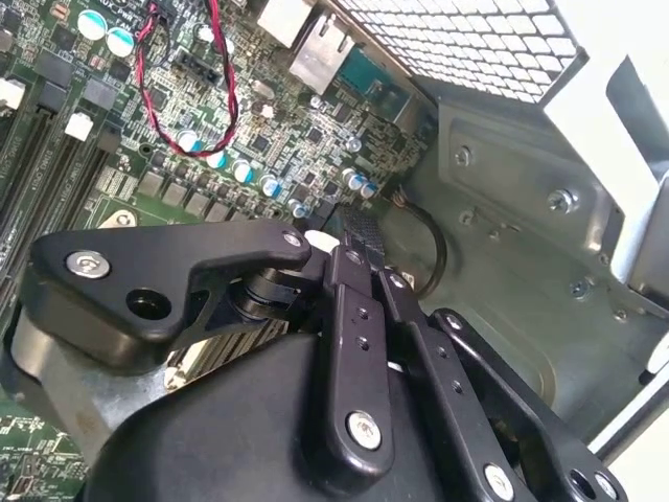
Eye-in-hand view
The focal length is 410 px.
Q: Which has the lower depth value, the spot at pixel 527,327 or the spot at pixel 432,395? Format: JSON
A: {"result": "spot at pixel 432,395"}
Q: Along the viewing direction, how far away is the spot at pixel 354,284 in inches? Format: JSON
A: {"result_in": 4.5}
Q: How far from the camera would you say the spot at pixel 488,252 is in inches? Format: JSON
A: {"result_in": 7.0}
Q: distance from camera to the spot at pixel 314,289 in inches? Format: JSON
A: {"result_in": 4.5}
